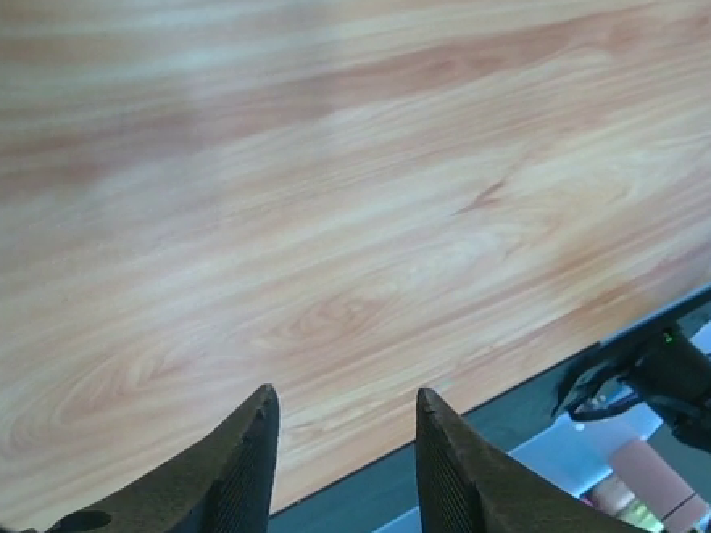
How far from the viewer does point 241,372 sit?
0.790ft

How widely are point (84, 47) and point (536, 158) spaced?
17.8cm

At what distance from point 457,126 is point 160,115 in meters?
0.103

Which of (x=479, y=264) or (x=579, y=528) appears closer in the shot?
(x=579, y=528)

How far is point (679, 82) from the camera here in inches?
11.01

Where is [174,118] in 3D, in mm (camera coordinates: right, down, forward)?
(-43, -35, 153)

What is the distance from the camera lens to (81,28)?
128 mm

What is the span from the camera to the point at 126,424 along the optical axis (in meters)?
0.222

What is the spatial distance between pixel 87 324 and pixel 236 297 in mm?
48

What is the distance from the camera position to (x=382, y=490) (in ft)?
1.391

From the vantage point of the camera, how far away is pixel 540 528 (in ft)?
0.220

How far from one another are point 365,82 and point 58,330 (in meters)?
0.111

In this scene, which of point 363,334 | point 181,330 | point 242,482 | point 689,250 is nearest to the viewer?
point 242,482

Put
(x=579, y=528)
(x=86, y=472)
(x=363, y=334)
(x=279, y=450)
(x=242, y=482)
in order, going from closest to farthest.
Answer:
(x=579, y=528) < (x=242, y=482) < (x=86, y=472) < (x=363, y=334) < (x=279, y=450)

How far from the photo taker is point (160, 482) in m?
0.085

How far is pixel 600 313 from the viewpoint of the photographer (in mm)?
437

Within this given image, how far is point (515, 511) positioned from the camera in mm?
74

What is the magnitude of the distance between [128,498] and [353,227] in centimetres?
15.0

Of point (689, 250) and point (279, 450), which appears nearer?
point (279, 450)

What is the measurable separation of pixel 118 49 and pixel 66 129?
21mm

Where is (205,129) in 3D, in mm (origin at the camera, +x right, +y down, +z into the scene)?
(-38, -34, 160)

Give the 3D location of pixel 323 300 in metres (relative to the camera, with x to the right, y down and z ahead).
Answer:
(-0.012, 0.013, 0.239)
